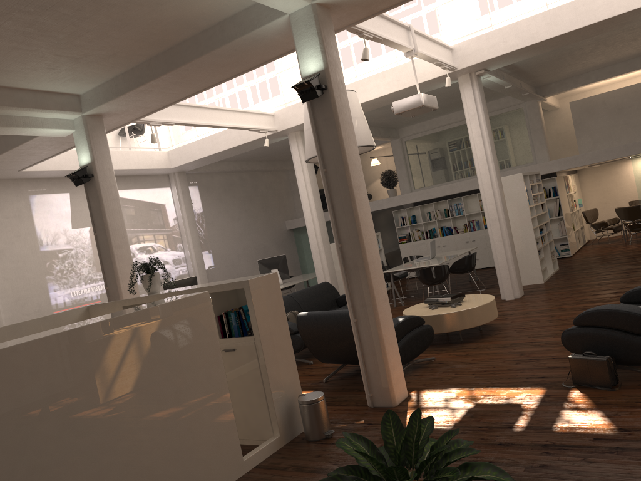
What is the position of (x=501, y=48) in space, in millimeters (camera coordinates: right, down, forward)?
(3554, -3776, 10926)

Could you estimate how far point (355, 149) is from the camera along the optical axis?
696 cm

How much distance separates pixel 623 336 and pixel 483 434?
194 centimetres

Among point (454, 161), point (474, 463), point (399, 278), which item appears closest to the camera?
point (474, 463)

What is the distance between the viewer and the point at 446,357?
27.9ft

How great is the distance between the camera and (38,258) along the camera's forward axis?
13.5m

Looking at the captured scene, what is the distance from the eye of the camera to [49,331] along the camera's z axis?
15.3 ft

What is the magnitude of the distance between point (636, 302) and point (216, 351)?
5.20 metres

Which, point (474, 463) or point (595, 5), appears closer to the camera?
point (474, 463)

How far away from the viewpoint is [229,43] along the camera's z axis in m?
7.46

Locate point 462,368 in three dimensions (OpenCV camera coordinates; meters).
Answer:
(2.00, 1.80, 7.79)

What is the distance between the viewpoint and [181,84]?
28.7ft

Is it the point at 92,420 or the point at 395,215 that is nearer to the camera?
the point at 92,420

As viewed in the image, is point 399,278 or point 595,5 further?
point 399,278

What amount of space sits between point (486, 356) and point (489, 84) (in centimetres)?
803

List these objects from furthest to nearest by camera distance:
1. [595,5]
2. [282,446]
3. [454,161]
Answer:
[454,161]
[595,5]
[282,446]

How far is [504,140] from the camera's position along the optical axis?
18140 mm

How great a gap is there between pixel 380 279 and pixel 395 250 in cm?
1816

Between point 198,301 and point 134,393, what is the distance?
1.11 metres

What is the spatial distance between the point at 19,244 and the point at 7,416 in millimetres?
10620

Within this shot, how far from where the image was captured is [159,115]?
10952 millimetres

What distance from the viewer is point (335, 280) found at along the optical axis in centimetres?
1492

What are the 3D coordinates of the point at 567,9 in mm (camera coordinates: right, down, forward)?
(4548, -4248, 10224)
